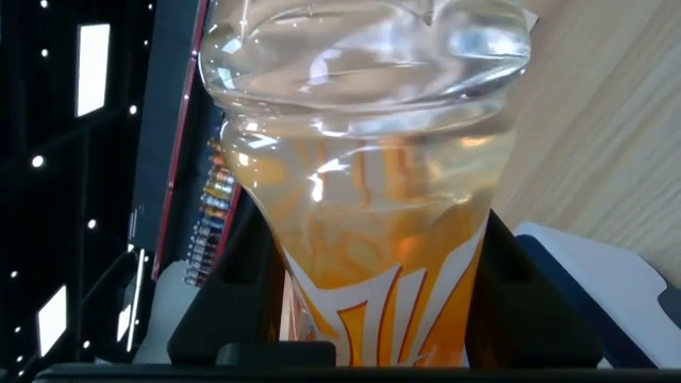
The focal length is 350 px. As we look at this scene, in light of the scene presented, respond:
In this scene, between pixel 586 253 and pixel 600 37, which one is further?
pixel 600 37

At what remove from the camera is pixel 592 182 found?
0.22 meters

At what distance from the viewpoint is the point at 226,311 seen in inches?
2.88

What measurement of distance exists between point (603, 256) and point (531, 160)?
15.8 centimetres

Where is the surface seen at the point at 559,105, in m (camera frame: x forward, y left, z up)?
(0.264, -0.171, 0.067)

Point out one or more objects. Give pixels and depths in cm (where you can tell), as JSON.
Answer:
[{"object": "scanner", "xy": [596, 287], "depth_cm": 12.5}, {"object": "bottle", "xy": [367, 213]}]

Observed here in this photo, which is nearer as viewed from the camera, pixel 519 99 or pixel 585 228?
pixel 585 228

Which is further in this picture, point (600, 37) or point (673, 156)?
point (600, 37)

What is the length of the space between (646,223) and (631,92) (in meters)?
0.09

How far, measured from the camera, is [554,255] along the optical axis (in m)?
0.14

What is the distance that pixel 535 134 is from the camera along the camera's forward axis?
0.918 feet

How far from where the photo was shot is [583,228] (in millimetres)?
213

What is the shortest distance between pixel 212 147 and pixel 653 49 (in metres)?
1.80

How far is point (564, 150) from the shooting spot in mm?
246

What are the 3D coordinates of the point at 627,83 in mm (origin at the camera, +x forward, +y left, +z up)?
(214, -182, 68)

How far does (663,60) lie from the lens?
0.647 ft

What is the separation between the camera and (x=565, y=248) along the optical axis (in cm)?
14.1

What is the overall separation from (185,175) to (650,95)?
6.361 feet
